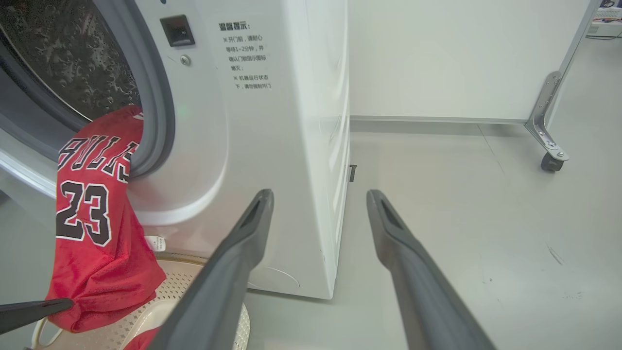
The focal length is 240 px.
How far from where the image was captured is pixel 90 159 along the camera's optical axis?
0.308 metres

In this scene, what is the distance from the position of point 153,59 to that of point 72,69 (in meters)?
0.448

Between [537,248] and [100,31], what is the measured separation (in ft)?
3.611

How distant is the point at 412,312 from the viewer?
64 mm

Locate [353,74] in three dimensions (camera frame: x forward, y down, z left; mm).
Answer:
(743, -372, -132)

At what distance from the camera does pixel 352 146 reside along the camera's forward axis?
86.4cm

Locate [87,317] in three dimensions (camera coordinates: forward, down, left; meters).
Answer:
(0.249, 0.138, 0.248)

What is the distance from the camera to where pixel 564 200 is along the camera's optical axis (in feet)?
1.889

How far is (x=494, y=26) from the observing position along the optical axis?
0.586m

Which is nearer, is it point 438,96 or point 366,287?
point 366,287

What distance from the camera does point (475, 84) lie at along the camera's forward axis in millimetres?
692

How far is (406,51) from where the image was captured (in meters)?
0.670

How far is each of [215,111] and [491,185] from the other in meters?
0.730

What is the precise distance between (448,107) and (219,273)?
2.887 ft

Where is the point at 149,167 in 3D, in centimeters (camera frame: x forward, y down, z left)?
(29.7, -3.2, 20.5)

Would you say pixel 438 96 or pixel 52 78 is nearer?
pixel 52 78

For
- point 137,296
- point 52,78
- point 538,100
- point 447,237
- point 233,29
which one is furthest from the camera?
point 538,100

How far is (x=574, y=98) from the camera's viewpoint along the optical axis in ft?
3.084

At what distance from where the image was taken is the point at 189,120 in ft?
0.790

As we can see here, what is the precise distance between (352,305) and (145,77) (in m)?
0.471

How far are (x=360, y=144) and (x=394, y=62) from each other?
280 mm

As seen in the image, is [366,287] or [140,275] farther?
[366,287]

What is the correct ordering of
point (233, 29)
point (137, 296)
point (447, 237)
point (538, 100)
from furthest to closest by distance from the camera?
point (538, 100) → point (447, 237) → point (137, 296) → point (233, 29)
